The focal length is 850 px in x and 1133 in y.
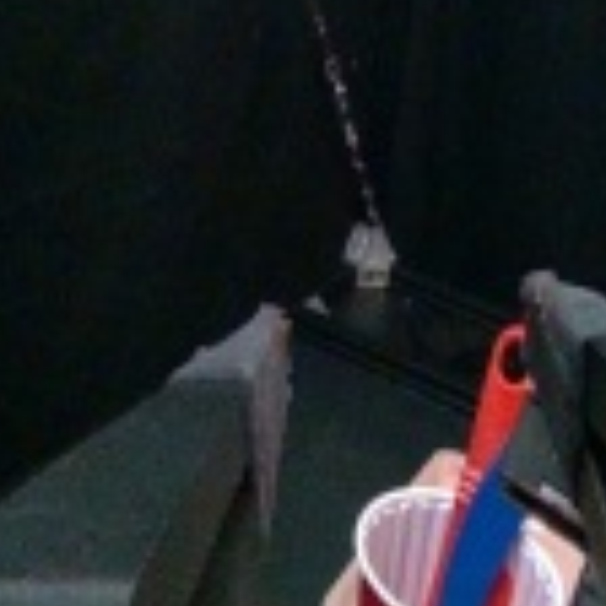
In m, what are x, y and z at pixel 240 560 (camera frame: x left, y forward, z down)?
(0.008, 0.120, 0.026)

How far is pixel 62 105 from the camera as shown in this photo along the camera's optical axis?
458 millimetres

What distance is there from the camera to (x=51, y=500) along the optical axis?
91mm

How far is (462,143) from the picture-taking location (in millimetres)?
776

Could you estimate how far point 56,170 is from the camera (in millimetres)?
466

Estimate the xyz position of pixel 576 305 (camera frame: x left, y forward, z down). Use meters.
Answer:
(-0.041, 0.124, 0.000)

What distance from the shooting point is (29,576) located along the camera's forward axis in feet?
0.261

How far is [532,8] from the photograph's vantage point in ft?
2.371

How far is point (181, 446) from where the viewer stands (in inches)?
3.94

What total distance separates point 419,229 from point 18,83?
457mm

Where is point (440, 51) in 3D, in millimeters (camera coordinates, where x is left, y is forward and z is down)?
(-128, 765, -175)

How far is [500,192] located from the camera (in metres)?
0.771

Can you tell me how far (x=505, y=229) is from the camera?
0.777 metres
